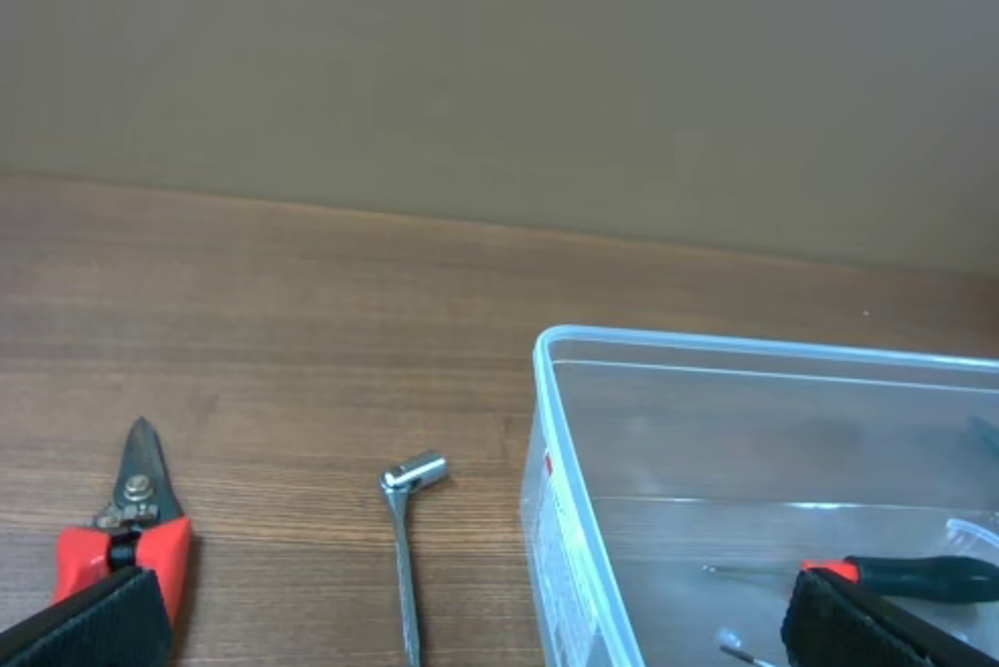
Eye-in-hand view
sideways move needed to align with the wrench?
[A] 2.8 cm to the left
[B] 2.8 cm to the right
[A]
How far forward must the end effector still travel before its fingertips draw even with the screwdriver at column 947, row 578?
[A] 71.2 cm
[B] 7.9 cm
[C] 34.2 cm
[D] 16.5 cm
[D]
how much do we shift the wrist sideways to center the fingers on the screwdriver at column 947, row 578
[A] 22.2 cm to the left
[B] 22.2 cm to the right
[B]
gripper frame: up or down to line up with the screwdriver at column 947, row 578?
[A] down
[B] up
[A]
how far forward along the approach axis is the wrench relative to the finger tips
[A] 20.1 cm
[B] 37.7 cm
[A]
